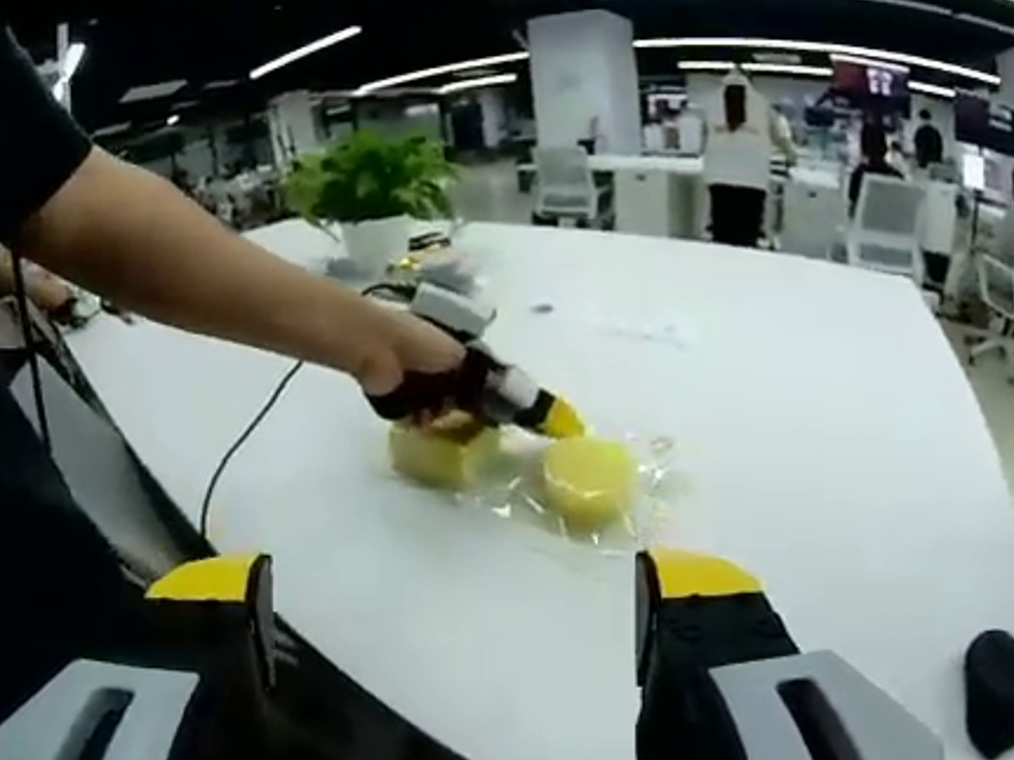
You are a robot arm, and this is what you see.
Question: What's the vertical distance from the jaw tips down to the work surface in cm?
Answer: about 18.7 centimetres

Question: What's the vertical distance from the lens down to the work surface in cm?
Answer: about 29.0 centimetres

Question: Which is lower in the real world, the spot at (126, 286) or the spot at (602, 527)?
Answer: the spot at (602, 527)

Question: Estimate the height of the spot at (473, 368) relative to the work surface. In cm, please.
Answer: about 11.0 centimetres

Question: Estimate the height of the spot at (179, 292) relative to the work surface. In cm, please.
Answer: about 22.2 centimetres

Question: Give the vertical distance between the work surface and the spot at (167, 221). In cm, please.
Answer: about 26.8 centimetres

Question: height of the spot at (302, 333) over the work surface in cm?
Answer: about 17.1 centimetres

